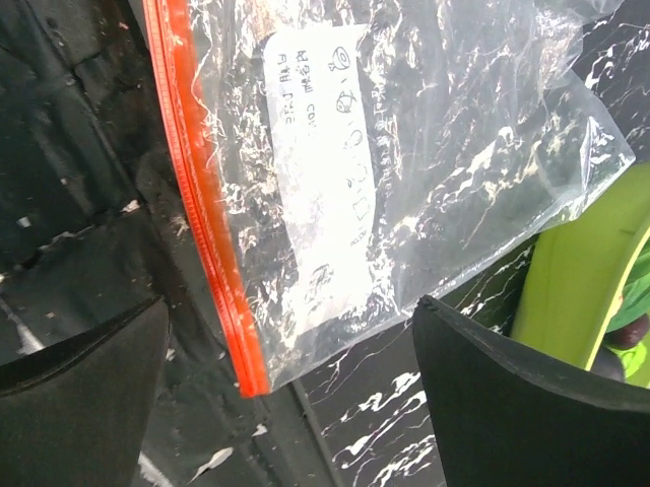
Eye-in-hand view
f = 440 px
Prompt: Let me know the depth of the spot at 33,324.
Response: 16.1 centimeters

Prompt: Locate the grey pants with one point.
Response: I can't tell, because I don't see any grey pants.

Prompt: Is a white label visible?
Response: yes

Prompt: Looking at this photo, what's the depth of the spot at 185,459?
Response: 23.9 centimeters

